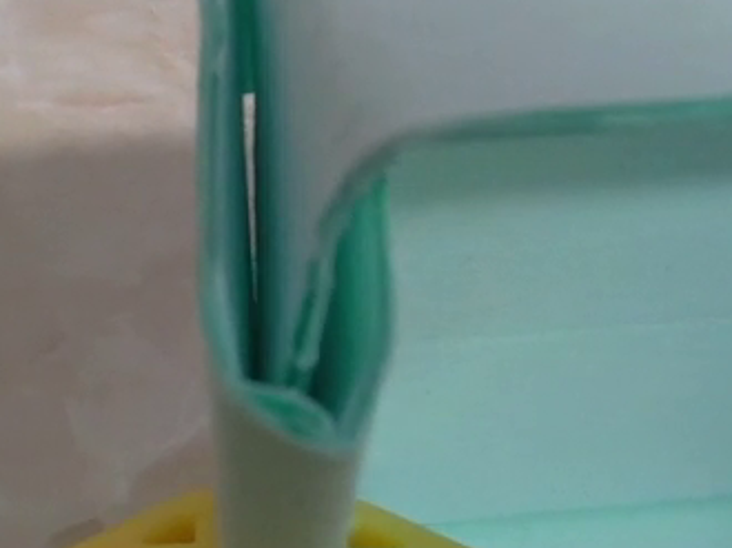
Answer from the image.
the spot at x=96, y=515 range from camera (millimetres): 140
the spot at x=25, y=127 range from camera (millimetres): 185
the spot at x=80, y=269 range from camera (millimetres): 168
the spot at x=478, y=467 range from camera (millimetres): 137
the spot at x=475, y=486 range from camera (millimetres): 140
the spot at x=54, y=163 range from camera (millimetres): 182
